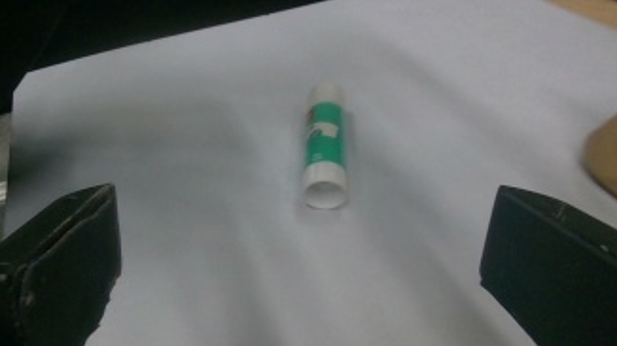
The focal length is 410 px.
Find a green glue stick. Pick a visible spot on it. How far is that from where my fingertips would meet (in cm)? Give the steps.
Where the fingertips would meet: at (291, 205), depth ≈ 11.2 cm
Green glue stick: at (324, 169), depth ≈ 22.5 cm
Ahead = object depth - fingertip depth = 22.5 - 11.2 = 11.3 cm
Right of the fingertips ≈ 2.7 cm
Down from the fingertips ≈ -1.3 cm
Straight-line distance = sqrt(ahead^2 + right^2 + down^2) = sqrt(11.3^2 + 2.7^2 + (-1.3)^2) = 11.7 cm
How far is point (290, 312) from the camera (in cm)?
19.5
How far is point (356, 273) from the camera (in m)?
0.206
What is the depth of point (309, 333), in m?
0.187
